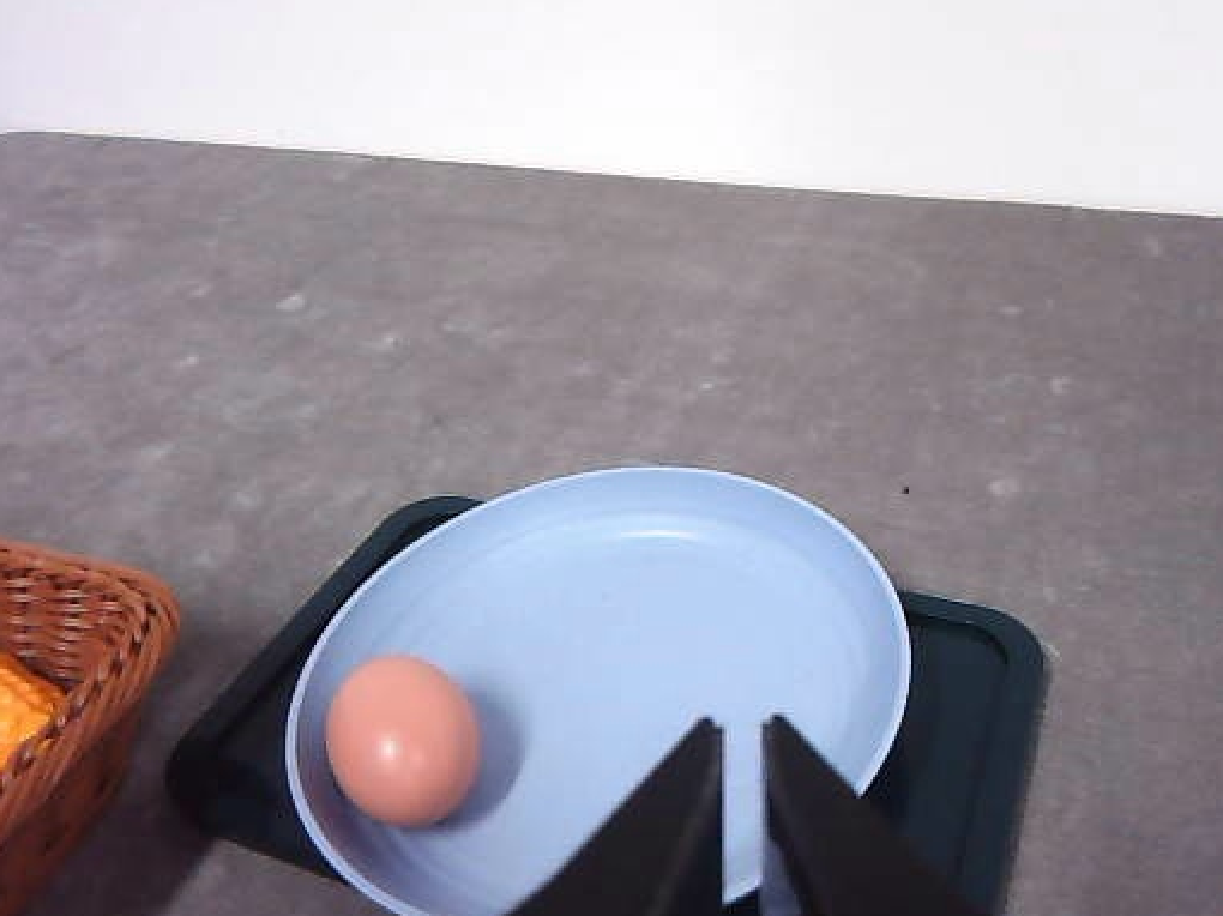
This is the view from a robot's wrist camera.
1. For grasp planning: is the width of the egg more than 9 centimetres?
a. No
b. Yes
a.
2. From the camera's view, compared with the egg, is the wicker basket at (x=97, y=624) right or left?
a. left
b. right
a.
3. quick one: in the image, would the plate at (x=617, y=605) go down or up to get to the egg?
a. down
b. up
a.
